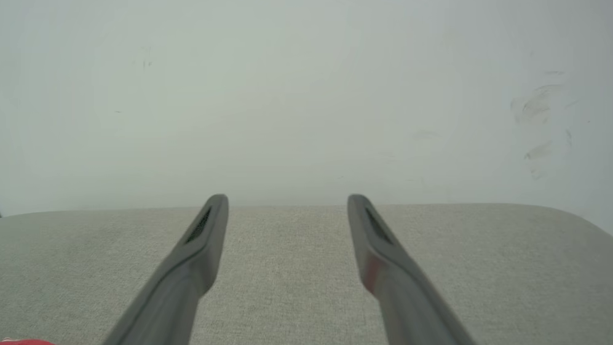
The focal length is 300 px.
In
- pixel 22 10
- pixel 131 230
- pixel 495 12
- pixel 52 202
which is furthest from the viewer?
pixel 52 202

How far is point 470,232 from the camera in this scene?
0.396 meters

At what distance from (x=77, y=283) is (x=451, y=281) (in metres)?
0.421

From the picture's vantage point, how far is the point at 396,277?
2.98 inches

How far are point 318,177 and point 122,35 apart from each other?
500 millimetres

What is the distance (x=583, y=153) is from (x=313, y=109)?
1.692 ft

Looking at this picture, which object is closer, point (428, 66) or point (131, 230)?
point (131, 230)

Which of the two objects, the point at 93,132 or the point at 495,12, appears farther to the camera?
the point at 93,132

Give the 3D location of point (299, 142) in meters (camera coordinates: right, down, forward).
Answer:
(-0.017, -0.062, 0.638)

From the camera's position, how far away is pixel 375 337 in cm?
25.0

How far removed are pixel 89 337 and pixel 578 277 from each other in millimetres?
491

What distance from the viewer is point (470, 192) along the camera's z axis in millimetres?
640

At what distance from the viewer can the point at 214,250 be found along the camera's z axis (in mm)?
85

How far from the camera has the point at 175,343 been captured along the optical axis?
6.2 cm

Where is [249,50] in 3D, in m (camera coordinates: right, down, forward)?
(-0.110, -0.234, 0.583)

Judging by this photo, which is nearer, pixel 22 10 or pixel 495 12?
pixel 495 12

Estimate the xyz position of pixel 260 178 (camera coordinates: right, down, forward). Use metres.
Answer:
(-0.105, 0.012, 0.676)

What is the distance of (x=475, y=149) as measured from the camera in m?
0.608

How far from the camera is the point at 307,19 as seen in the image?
0.555 meters

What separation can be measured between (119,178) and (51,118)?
21.4cm

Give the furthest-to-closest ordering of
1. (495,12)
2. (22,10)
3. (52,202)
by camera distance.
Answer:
(52,202) → (22,10) → (495,12)

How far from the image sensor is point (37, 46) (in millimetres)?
620

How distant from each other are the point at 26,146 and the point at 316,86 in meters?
0.771
